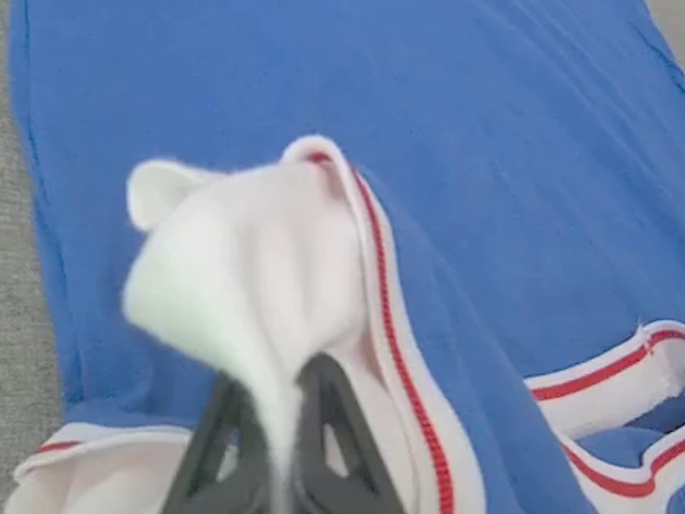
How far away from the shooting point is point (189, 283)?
94 mm

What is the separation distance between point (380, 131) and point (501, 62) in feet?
0.310

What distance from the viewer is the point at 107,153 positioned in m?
0.214

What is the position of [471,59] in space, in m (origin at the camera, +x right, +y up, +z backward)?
(0.053, 0.083, -0.332)

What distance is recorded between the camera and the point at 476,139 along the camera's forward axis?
0.307 metres

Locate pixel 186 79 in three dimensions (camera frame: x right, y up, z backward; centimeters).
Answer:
(-4.9, 5.5, -24.2)

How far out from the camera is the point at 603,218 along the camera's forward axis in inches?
12.94

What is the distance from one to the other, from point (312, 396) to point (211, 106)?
0.168 meters

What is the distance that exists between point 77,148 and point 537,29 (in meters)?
0.240

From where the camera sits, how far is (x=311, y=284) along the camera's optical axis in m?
0.106

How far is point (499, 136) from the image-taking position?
316mm

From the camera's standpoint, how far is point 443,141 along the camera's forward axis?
29.5cm

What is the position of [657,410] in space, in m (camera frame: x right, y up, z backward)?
(0.111, -0.055, -0.281)

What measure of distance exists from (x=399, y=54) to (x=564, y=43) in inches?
4.51

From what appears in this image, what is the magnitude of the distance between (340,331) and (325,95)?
17.7 centimetres

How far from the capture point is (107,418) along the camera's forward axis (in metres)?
0.177

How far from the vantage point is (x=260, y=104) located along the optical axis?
0.835 ft

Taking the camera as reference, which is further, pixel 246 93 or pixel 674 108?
pixel 674 108

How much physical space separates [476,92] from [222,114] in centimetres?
12.3
